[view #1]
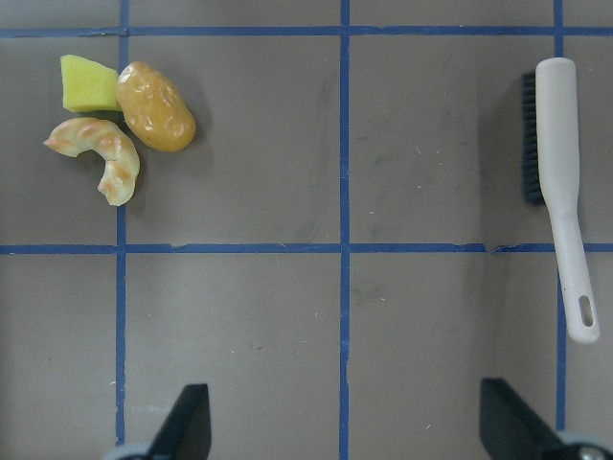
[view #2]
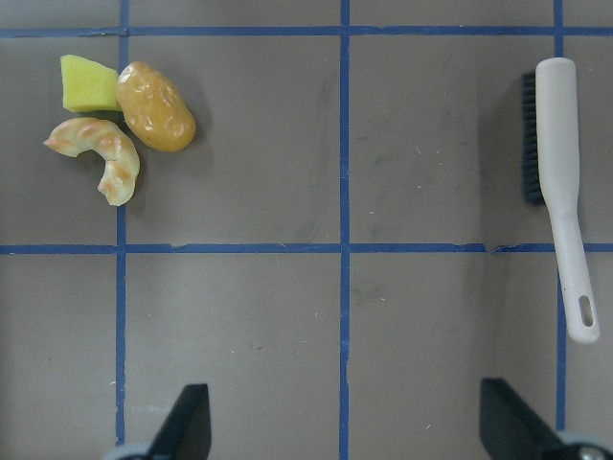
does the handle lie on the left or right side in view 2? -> right
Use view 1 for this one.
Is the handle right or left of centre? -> right
